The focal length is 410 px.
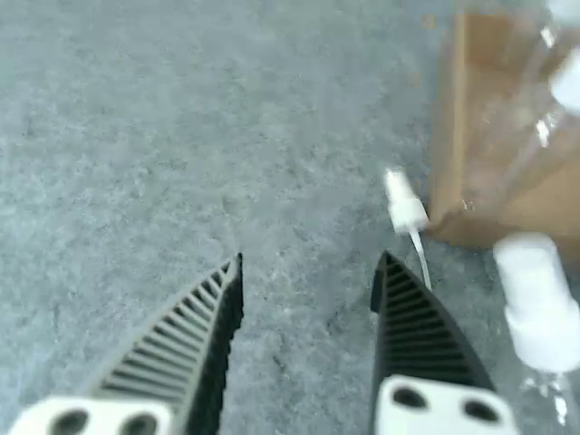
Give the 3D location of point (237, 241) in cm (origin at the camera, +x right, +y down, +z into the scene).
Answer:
(-3.5, 1.4, 28.0)

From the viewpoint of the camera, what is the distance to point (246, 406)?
0.24 meters

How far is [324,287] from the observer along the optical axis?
265 millimetres

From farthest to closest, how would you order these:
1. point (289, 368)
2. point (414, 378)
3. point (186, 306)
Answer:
point (289, 368), point (186, 306), point (414, 378)

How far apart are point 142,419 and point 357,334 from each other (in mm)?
195

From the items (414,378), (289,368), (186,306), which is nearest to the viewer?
(414,378)

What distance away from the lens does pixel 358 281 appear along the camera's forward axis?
266 mm

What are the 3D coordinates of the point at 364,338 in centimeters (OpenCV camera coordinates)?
(4.6, 7.2, 25.2)

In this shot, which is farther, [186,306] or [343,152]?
[343,152]

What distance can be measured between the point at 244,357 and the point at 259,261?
61 mm

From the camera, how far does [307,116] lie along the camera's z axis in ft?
1.05

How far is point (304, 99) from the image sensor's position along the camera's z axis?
0.33 m

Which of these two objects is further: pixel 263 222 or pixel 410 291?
pixel 263 222

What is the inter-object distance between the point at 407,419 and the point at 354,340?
19.0 centimetres

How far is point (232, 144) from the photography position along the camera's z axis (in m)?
0.31

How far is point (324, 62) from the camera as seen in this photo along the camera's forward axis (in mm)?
352

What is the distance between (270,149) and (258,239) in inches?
2.85

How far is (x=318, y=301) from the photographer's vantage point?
261 mm

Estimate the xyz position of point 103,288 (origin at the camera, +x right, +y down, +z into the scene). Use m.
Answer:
(-0.125, 0.045, 0.277)

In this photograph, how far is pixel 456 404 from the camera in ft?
0.22

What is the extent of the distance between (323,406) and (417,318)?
6.63 inches

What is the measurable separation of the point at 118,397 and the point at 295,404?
18.1 cm
